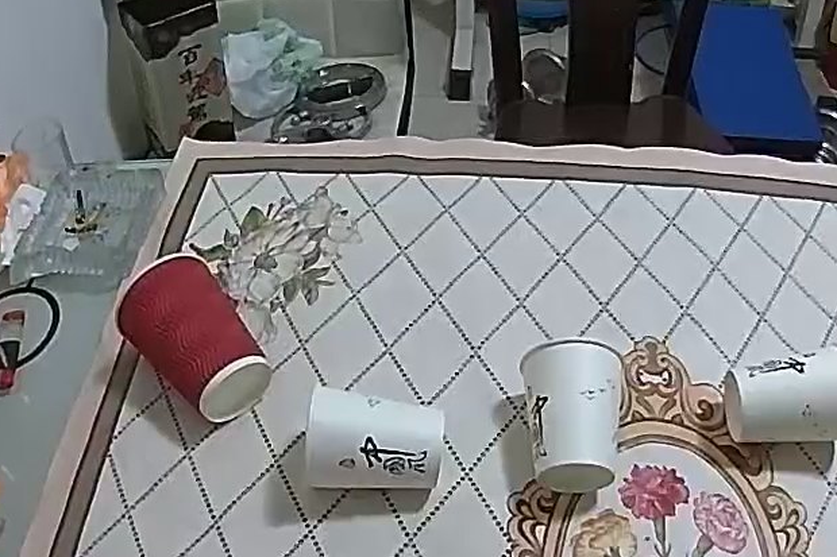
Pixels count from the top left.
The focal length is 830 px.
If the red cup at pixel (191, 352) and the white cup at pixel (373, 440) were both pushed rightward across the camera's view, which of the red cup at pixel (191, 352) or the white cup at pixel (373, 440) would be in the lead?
The white cup
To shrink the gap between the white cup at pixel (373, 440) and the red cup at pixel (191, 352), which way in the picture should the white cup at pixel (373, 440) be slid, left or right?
Left
